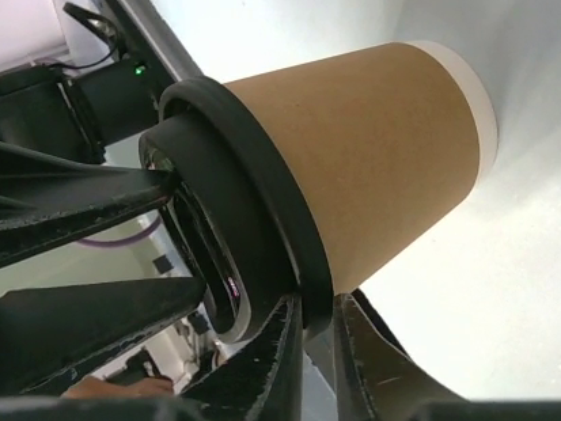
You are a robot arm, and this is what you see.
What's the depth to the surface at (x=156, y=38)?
That's 44.6 cm.
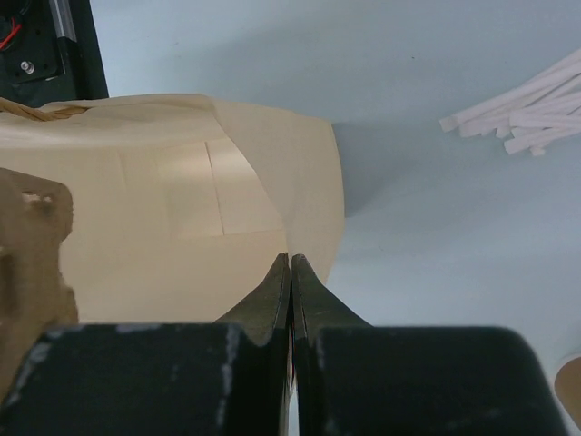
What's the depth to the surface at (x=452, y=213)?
That's 37.3 cm.
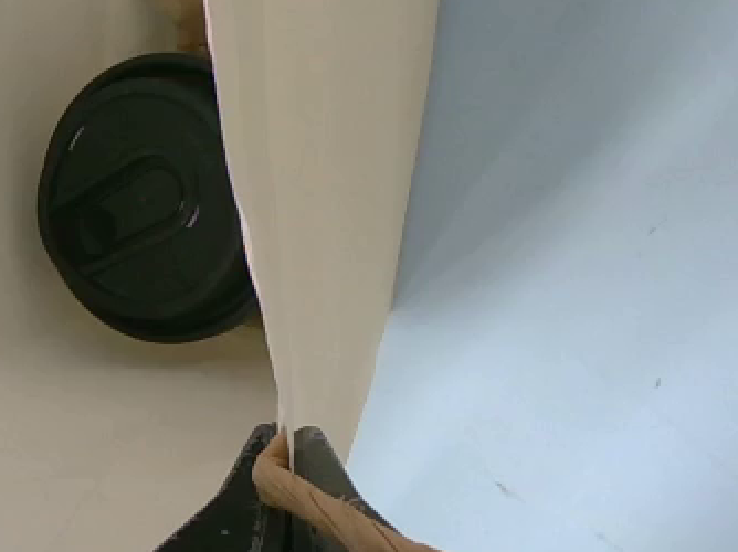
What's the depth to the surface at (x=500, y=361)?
That's 37.1 cm.
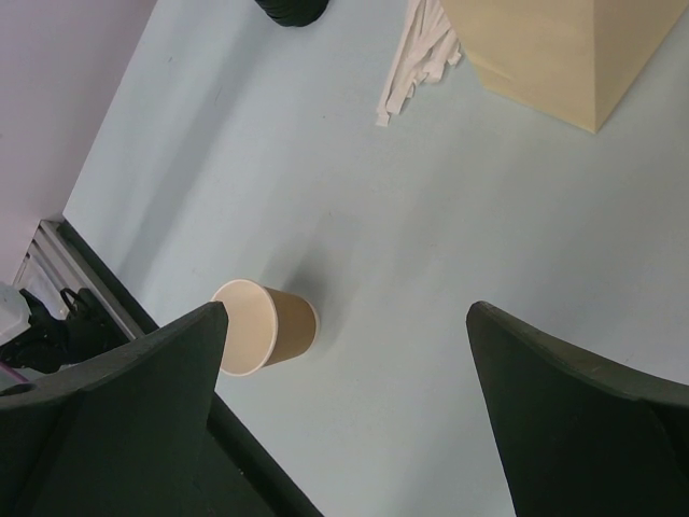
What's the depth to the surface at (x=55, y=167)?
That's 74.3 cm.
